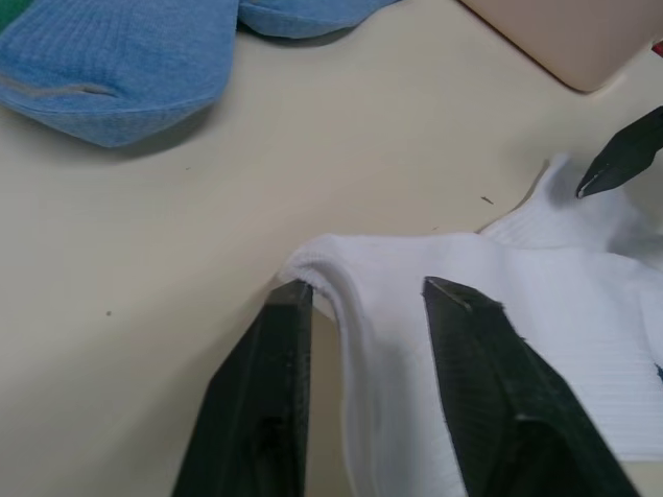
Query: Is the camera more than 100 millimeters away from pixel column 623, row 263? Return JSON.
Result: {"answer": true}
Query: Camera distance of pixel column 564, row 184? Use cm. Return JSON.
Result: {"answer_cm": 24.7}
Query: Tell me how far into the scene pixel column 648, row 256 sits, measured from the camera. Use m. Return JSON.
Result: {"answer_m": 0.234}
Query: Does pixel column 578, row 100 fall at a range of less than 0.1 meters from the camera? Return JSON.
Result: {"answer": false}
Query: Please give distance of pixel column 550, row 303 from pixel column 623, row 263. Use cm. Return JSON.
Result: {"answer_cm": 5.8}
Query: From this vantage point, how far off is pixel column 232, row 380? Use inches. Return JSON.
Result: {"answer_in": 2.5}
